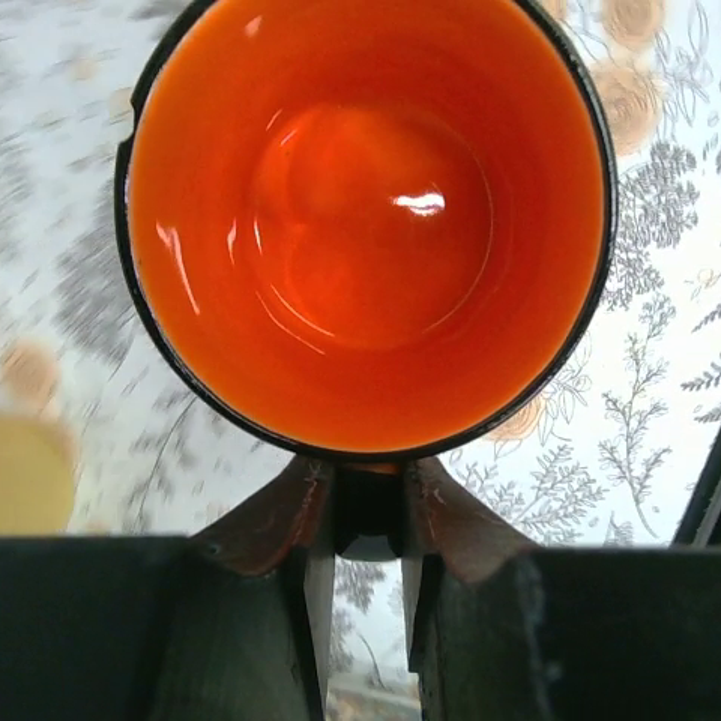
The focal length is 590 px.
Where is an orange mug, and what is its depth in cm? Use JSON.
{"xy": [365, 203], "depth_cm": 14.8}
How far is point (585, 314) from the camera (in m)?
0.104
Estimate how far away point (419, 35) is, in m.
0.110
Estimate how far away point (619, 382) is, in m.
0.295
